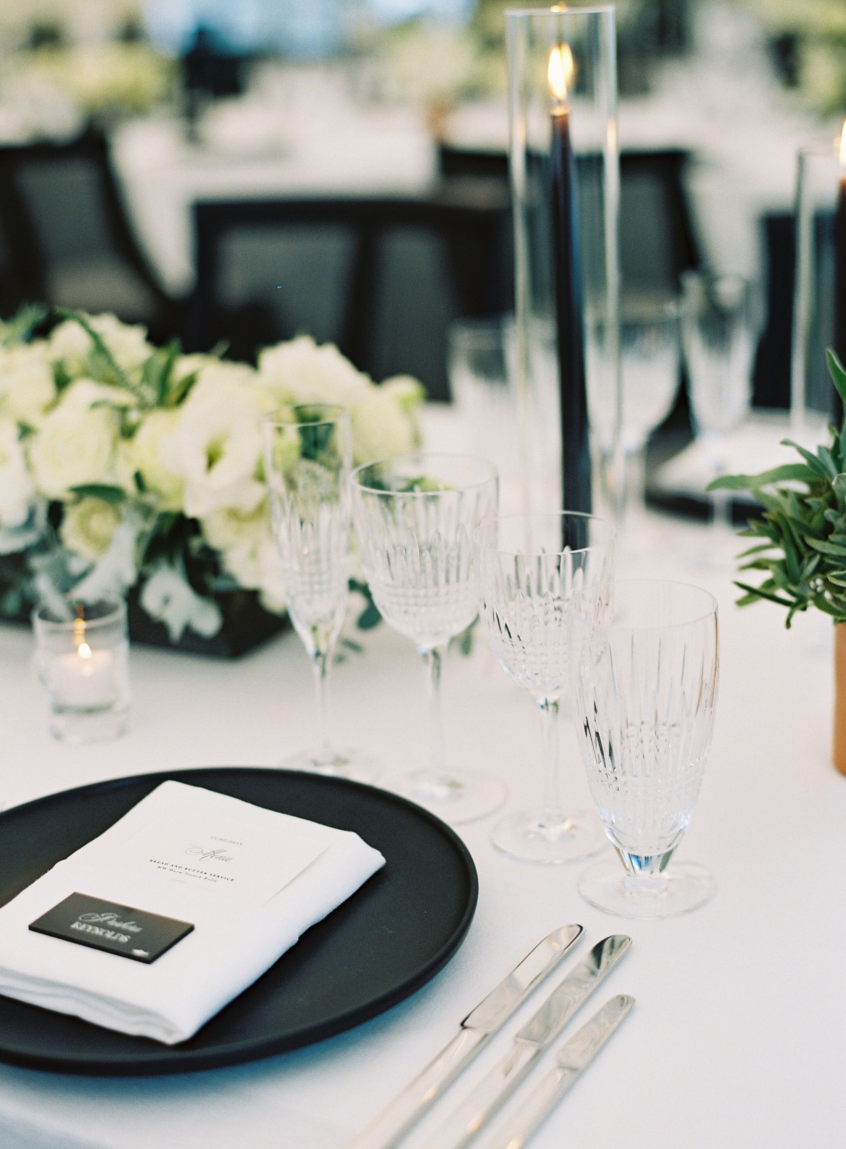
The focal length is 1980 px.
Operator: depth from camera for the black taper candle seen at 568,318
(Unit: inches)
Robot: It's 48.3 inches away.
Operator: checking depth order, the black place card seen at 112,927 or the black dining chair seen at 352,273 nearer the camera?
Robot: Closer: the black place card
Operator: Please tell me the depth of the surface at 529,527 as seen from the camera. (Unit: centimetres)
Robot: Approximately 112.0 centimetres.
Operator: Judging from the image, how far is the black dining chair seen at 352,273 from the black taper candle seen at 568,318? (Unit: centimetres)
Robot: Estimated: 121.6 centimetres.
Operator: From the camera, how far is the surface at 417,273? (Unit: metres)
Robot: 2.365 metres from the camera.
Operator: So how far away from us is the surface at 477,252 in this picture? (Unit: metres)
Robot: The depth is 2.313 metres.
